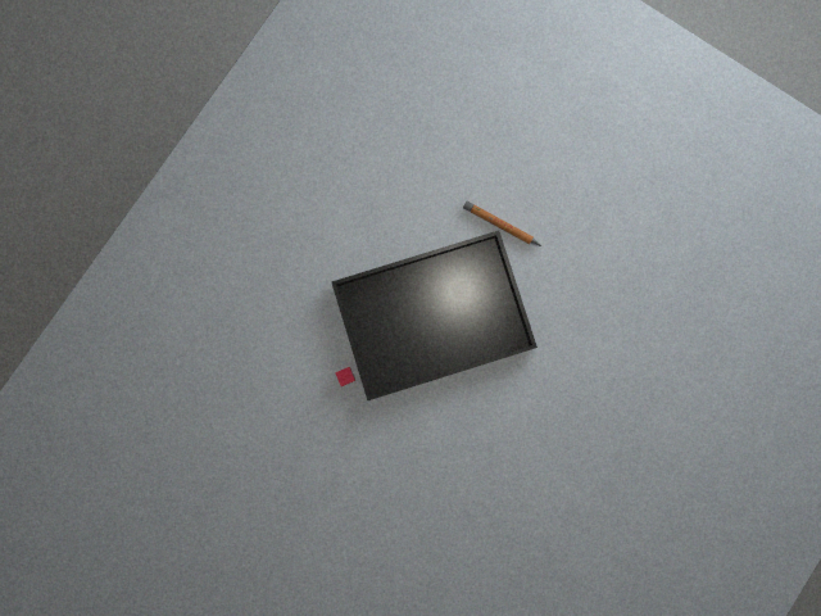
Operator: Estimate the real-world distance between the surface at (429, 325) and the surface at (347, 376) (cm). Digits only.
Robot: 14.7
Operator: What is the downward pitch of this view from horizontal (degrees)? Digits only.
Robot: 85
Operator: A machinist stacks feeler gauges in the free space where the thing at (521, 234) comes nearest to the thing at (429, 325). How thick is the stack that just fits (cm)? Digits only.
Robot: 0.8
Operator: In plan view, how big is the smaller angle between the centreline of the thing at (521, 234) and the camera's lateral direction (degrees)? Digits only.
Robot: 29
